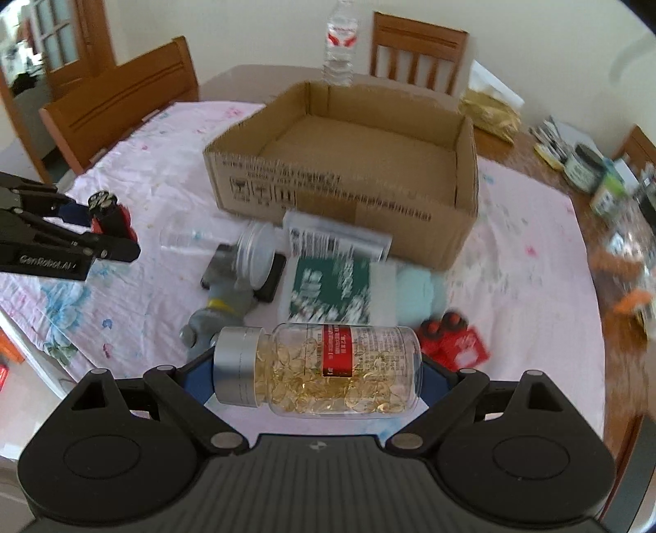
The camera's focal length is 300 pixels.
Q: Which one is more in the foreground, the grey toy at pixel <221, 308> or the capsule bottle at pixel <320, 369>?
A: capsule bottle
Q: Estimate the distance between the camera and the red toy car at pixel <455, 344>. (in centimeters)
A: 20.8
Q: Which is the far one, point <265, 376> or the green-labelled bottle at pixel <328, 287>?
A: green-labelled bottle at pixel <328, 287>
Q: From the camera, how far is point <86, 194> in centimeters?
A: 34.7
Q: Give the depth of point <473, 76> relative to the camera. (in centimeters)
A: 44.0
Q: Which object lies further away from the lens, point <431, 48> or point <297, 64>?
A: point <297, 64>
